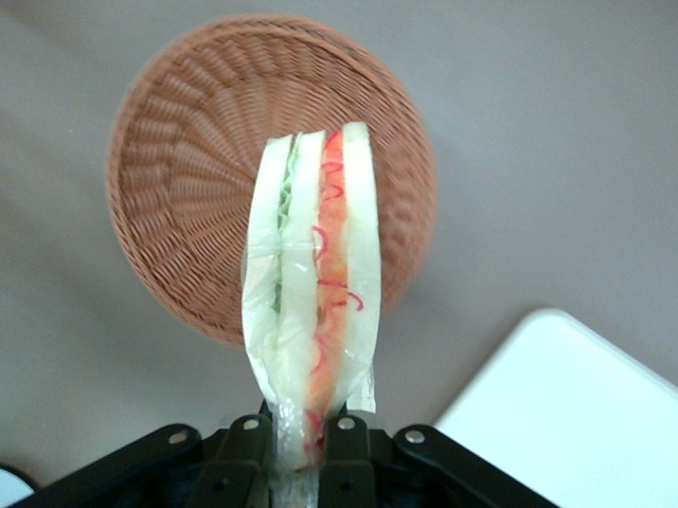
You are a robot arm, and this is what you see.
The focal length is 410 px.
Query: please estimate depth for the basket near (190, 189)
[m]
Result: 0.405 meters
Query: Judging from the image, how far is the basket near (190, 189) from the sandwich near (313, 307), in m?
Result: 0.308 meters
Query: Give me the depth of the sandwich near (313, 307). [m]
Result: 0.145 meters
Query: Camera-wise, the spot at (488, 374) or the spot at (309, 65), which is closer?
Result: the spot at (309, 65)
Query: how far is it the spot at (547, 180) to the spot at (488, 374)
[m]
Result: 0.208 meters
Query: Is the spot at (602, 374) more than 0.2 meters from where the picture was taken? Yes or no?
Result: yes
